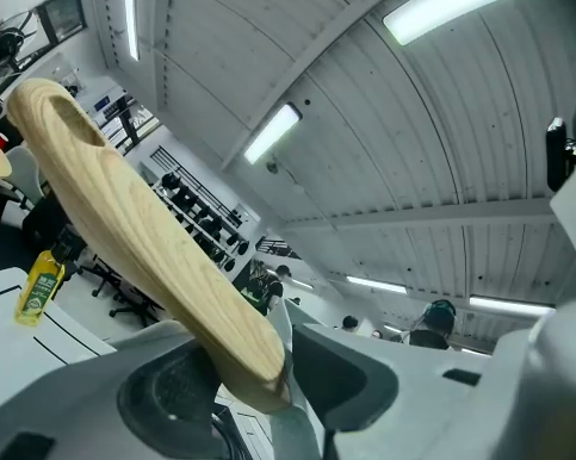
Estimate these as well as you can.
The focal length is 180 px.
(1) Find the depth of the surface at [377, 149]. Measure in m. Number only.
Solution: 1.76
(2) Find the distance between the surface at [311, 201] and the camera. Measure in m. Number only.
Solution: 3.00
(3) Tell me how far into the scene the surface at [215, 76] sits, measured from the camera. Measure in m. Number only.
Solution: 1.81
